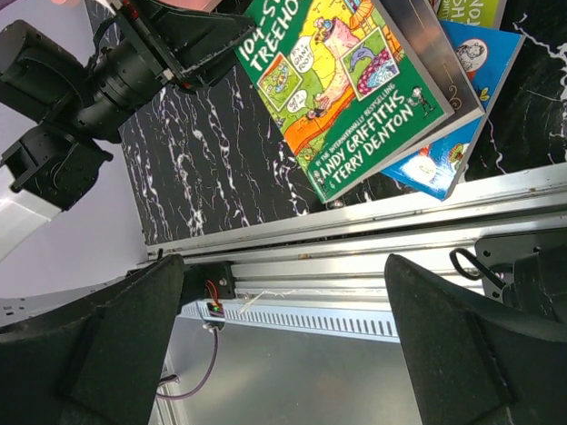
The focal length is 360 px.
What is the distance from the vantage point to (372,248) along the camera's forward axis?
42.6 centimetres

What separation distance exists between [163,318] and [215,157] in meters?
0.498

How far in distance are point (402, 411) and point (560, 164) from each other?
0.331 m

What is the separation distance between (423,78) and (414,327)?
7.55 inches

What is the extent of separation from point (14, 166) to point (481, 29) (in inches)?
17.13

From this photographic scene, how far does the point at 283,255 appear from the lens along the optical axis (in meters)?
0.531

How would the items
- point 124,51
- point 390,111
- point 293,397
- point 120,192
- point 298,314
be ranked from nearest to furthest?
point 390,111, point 124,51, point 298,314, point 293,397, point 120,192

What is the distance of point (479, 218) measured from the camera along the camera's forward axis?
0.345 metres

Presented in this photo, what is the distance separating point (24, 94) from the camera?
0.309m

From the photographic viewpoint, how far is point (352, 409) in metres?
0.492

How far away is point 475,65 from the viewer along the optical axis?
257 millimetres

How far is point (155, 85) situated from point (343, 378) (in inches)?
17.16

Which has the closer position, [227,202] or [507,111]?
[507,111]

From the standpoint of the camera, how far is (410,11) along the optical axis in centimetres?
25.9

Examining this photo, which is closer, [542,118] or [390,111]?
[390,111]

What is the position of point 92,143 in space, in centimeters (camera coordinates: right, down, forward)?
(-19.4, -7.0, 36.1)

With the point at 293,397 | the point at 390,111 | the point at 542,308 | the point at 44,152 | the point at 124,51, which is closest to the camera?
the point at 542,308

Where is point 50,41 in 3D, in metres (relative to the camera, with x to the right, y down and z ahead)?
(-0.202, -0.149, 0.309)

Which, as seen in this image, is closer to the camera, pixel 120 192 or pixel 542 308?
pixel 542 308

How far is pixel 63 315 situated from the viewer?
0.086m

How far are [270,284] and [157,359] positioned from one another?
447 millimetres

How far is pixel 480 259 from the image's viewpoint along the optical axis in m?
0.334

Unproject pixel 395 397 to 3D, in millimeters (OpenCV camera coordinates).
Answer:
(140, 231, 436)
